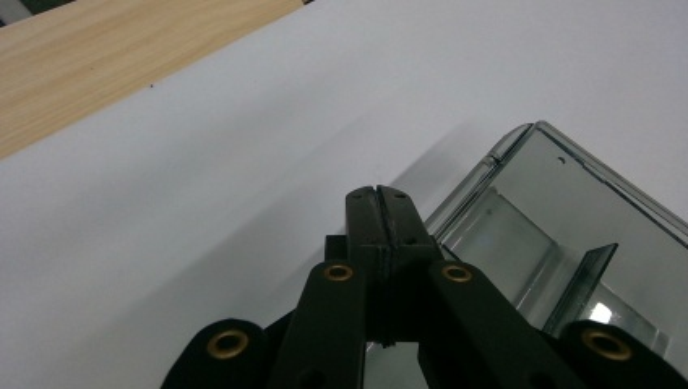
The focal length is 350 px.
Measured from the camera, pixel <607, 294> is 167 millimeters away.
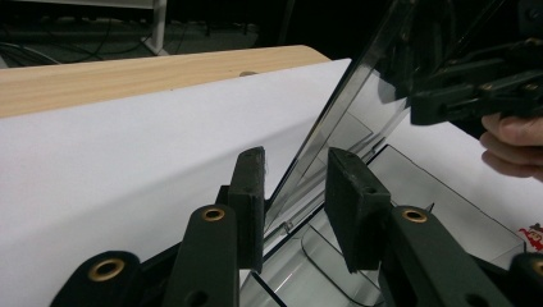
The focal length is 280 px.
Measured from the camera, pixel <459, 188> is 323 millimeters away.
